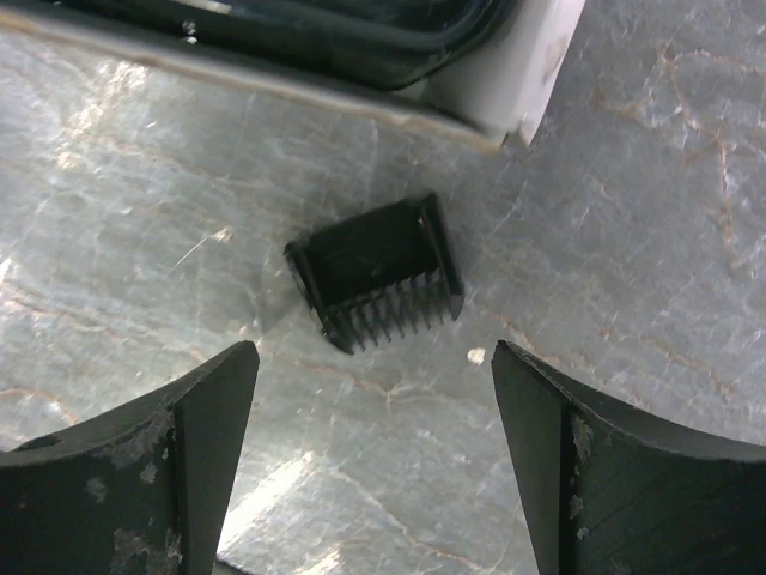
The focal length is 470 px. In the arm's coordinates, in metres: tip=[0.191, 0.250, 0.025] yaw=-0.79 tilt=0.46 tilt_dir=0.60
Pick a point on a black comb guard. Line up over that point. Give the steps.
Black comb guard: at (376, 274)
Spot straight below the gripper: (372, 335)
Error right in the picture ≈ 0.001 m
Error up in the picture ≈ 0.024 m
Picture right, in the arm's axes = (cos(yaw), sin(yaw)) = (cos(-0.79), sin(-0.79)) = (0.704, -0.710)
Picture up, in the arm's axes = (-sin(yaw), cos(yaw)) = (0.710, 0.704)
Move = error right · picture right + error up · picture up = 0.001 · (0.704, -0.710) + 0.024 · (0.710, 0.704) = (0.018, 0.016) m
Target = tip + move = (0.191, 0.250) + (0.018, 0.016) = (0.209, 0.266) m
Length of the move = √(0.018² + 0.016²) = 0.024 m
Lined up to begin with (within 0.02 m)? 0.024 ≥ 0.02, so no
